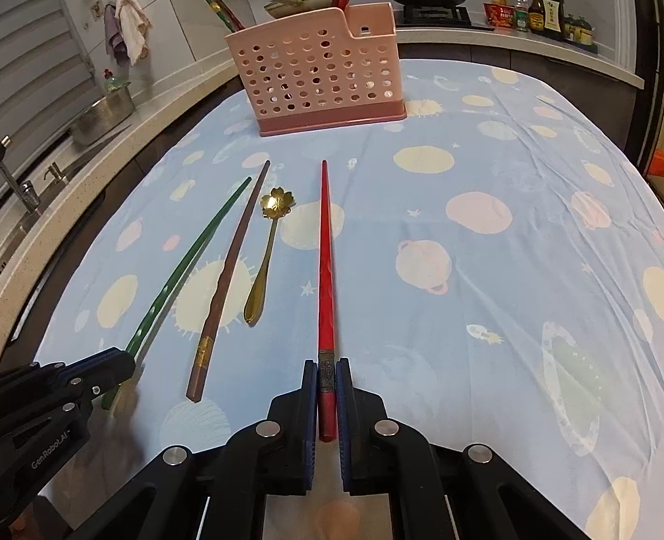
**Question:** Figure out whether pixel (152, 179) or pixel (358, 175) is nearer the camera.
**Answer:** pixel (358, 175)

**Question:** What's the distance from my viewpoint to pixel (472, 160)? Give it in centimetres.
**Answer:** 23.4

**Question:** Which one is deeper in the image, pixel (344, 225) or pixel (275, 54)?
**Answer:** pixel (275, 54)

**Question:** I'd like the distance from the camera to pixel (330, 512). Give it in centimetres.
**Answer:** 9.8

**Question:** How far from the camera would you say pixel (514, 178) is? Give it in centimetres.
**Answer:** 21.0

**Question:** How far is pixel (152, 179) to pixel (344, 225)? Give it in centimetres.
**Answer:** 32.0

